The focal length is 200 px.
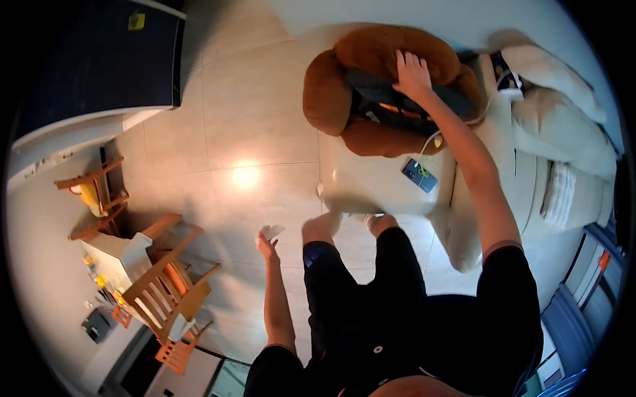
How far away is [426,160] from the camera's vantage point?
75.9cm

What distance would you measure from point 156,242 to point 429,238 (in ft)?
7.59

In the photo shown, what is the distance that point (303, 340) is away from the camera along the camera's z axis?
2.106 feet

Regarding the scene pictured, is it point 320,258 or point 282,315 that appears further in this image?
point 320,258

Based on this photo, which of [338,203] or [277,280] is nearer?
[277,280]

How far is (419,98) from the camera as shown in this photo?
40.7cm

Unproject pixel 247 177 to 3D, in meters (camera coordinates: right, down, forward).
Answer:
(-0.465, -0.183, 1.276)

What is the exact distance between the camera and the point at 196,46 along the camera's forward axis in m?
0.96

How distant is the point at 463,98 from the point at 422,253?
1.13 m

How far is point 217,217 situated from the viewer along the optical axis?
1.43m

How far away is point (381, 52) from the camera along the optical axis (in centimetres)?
40.0

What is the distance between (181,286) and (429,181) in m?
1.75

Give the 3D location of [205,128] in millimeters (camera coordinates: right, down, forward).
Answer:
(-799, -545, 1202)

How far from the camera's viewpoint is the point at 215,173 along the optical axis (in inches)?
51.74

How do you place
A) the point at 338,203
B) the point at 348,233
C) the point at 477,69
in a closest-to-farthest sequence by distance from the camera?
the point at 477,69
the point at 338,203
the point at 348,233

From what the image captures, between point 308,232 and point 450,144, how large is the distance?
57.8 centimetres

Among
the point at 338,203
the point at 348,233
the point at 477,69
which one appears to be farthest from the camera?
the point at 348,233

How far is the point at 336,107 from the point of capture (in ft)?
1.92

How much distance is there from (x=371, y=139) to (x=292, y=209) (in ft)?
2.45

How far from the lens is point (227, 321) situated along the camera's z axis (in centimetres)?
200.9

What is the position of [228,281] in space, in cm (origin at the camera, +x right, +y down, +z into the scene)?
(-85.0, 71.5, 168.9)

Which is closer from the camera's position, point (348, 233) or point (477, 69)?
point (477, 69)

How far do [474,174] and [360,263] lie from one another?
1188mm
